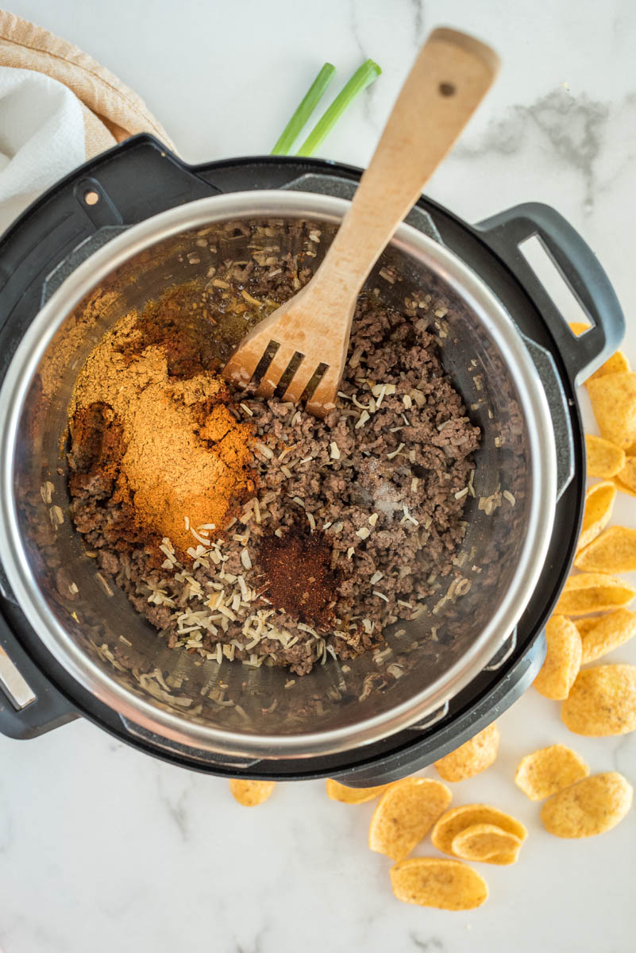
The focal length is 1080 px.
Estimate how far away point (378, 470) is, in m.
0.537
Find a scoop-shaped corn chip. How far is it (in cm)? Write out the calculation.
Position in the image: (438, 883)
Edge pixels: (391, 873), (487, 892)
Size in pixels = √((487 - 391)² + (892 - 873)²) = 98 px
Physical size ≈ 5.5 cm
Depth = focal length · physical size / size in pixels = 1080 · 5.5 / 98 = 60.6 cm
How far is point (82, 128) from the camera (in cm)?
54.1
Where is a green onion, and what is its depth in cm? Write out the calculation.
Position in the image: (339, 106)
Edge pixels: (301, 154), (374, 63)
Size in pixels = √((374 - 301)² + (154 - 63)²) = 117 px
Physical size ≈ 6.4 cm
Depth = focal length · physical size / size in pixels = 1080 · 6.4 / 117 = 59.1 cm
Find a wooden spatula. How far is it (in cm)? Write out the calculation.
Position in the image: (371, 222)
Edge pixels: (268, 396), (474, 39)
Size in pixels = √((474 - 268)² + (396 - 39)²) = 412 px
Physical size ≈ 16.4 cm
Depth = focal length · physical size / size in pixels = 1080 · 16.4 / 412 = 43.0 cm
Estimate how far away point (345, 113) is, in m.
0.601
